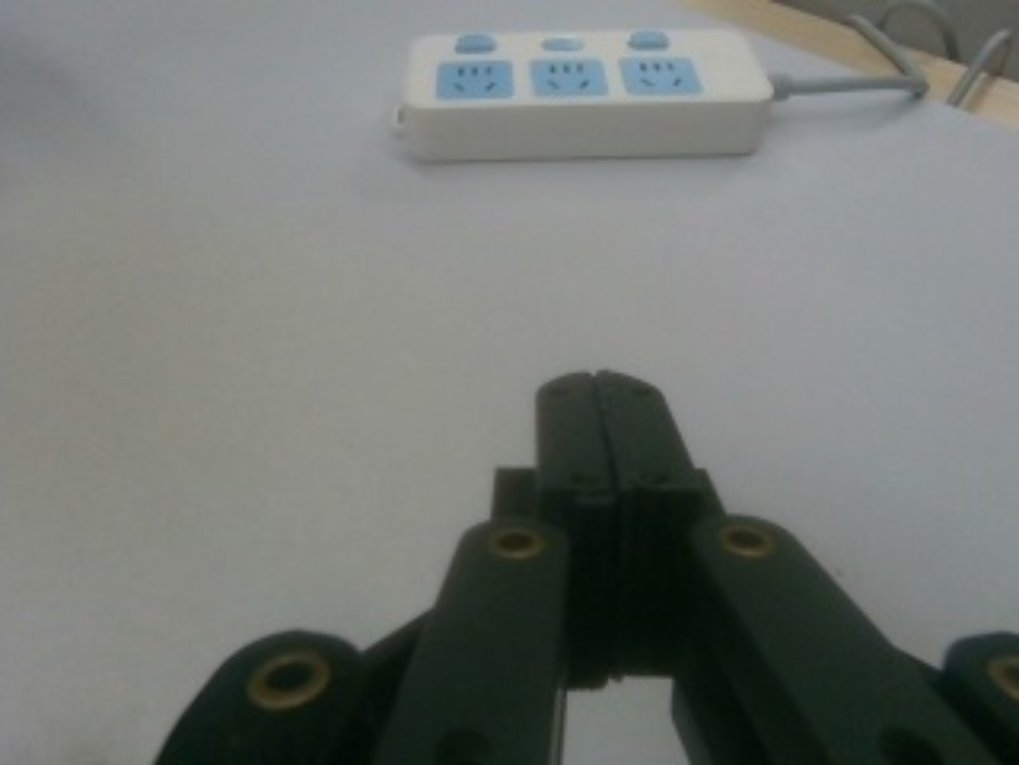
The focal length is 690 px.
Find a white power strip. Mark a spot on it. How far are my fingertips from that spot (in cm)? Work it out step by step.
Where the fingertips would meet: at (585, 422), depth: about 11.2 cm
White power strip: at (648, 90), depth: about 30.6 cm
Forward = object depth - fingertip depth = 30.6 - 11.2 = 19.4 cm
Right of the fingertips: about 4.3 cm
Down from the fingertips: about -13.5 cm
Straight-line distance = sqrt(forward^2 + right^2 + down^2) = sqrt(19.4^2 + 4.3^2 + (-13.5)^2) = 24.0 cm
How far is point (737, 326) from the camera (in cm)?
25.9
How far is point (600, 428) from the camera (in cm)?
9.4
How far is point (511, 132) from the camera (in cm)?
30.8
